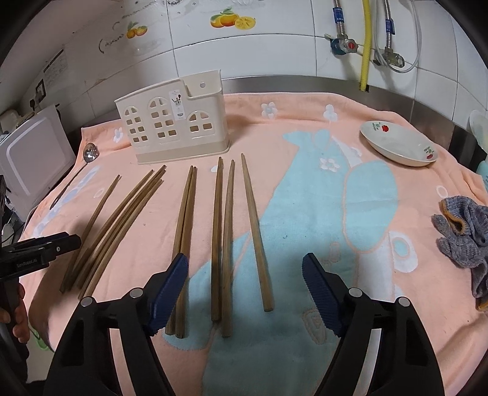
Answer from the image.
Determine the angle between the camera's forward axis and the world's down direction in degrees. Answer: 49 deg
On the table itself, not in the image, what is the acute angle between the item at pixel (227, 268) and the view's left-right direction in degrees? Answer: 90 deg
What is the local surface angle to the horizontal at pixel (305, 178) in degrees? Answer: 0 deg
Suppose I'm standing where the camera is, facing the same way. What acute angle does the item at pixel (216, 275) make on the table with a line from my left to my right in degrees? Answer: 87 deg
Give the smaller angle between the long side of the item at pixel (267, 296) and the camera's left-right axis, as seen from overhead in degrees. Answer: 85 deg
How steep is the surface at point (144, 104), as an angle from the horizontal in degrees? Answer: 88 deg
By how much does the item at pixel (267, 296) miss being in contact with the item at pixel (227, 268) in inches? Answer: 0.4 in
